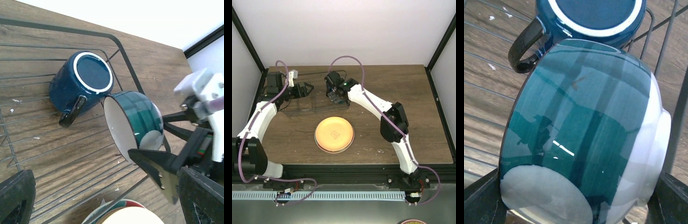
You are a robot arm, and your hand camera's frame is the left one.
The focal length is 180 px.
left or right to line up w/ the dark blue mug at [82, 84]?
left
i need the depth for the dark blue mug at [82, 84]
roughly 254 millimeters
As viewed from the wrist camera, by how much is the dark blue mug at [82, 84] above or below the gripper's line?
up 1 millimeter
